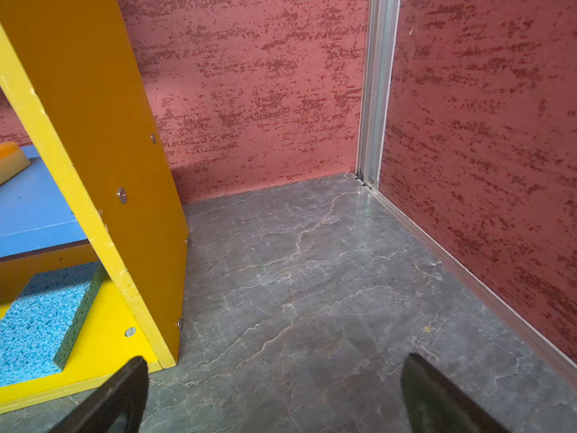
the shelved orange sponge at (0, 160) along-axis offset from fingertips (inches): 6
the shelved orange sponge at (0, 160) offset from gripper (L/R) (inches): left: 8
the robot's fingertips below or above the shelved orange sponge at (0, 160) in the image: below
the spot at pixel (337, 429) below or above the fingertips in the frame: below
